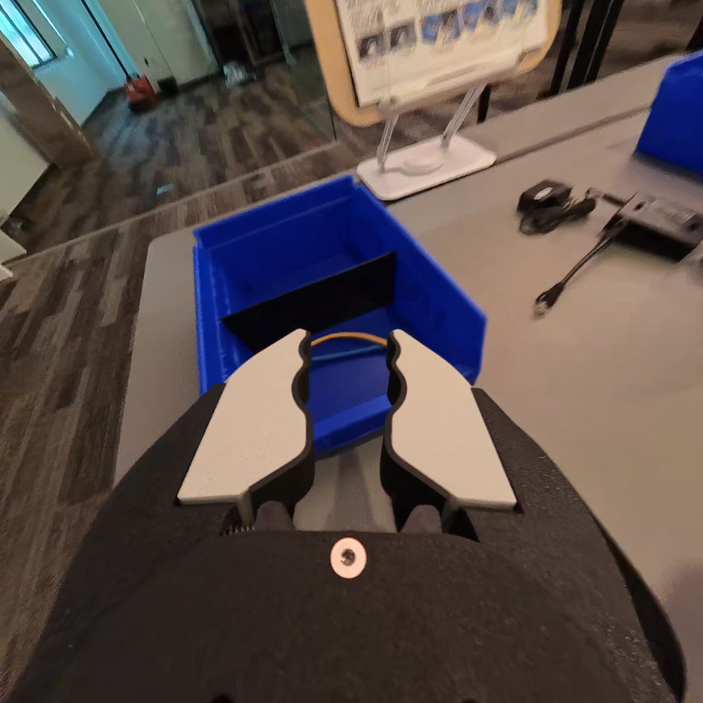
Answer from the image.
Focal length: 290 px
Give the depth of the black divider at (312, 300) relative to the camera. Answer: 31.9cm.
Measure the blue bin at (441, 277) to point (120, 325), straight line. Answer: 196.1cm.
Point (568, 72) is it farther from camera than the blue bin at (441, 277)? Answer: Yep.
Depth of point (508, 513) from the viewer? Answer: 6.1cm.
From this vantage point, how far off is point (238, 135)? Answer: 324.4cm.
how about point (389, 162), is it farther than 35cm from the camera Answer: Yep.
